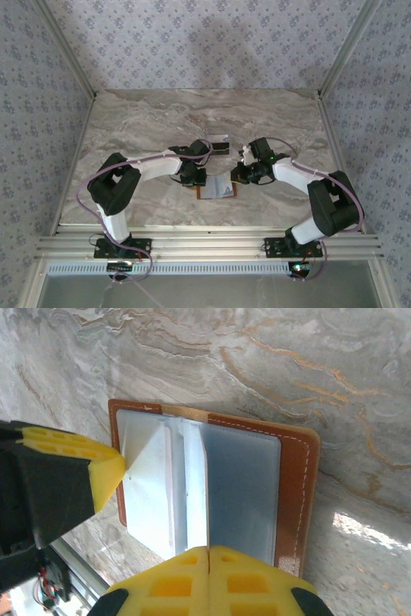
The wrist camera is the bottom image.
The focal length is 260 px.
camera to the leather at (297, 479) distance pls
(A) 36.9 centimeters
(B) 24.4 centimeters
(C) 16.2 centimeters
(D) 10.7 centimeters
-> D
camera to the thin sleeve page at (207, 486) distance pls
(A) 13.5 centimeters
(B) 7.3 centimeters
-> A
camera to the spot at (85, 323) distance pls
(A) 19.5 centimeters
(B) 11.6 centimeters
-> A
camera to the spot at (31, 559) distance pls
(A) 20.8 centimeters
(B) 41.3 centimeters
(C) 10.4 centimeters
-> B
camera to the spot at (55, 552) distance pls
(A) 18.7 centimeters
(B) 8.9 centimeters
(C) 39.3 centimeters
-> C
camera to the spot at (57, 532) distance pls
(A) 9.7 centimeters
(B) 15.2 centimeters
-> B
